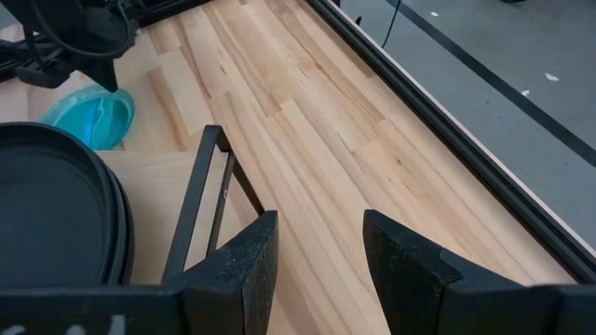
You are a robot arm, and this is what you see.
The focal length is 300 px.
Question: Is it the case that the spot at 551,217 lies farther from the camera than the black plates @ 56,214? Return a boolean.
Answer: True

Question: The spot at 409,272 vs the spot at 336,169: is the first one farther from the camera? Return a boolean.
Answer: False

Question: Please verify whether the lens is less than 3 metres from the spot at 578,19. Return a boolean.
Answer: True

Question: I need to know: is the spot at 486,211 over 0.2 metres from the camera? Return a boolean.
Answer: True

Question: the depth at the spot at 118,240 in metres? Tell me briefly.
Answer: 0.172 metres, roughly.

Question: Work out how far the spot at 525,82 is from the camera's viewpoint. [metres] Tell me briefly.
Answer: Maybe 1.541 metres.

